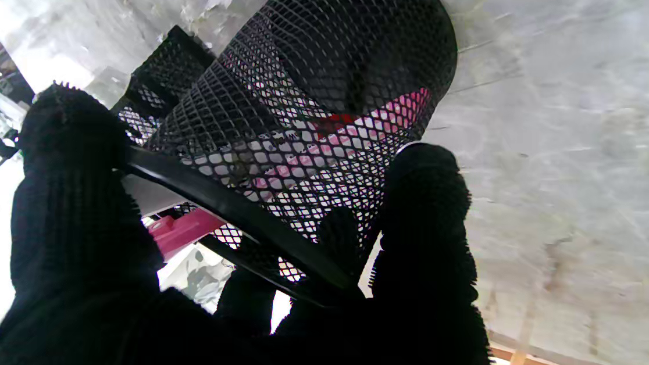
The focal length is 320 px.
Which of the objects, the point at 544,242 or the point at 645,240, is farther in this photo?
the point at 544,242

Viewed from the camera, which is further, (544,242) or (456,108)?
(544,242)

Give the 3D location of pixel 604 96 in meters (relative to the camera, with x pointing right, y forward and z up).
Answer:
(0.089, 0.109, 0.027)

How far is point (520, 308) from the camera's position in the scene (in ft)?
0.91

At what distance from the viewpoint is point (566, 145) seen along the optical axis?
0.13m

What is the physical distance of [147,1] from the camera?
183 millimetres

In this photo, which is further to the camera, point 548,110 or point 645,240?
point 645,240

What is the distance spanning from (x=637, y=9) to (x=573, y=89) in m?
0.03

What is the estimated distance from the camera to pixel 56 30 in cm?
28.8

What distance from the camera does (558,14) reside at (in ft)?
0.32

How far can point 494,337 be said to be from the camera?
384mm

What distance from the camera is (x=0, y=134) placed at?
1.89 metres

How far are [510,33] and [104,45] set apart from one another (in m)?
0.30

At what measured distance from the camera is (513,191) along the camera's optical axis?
6.52 inches

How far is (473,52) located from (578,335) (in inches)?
10.57

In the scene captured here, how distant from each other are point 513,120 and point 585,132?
0.02 m

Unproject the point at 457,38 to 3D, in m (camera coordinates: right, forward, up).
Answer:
(0.046, 0.116, 0.050)

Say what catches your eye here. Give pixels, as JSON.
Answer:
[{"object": "round black mesh pen cup", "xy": [318, 99]}]
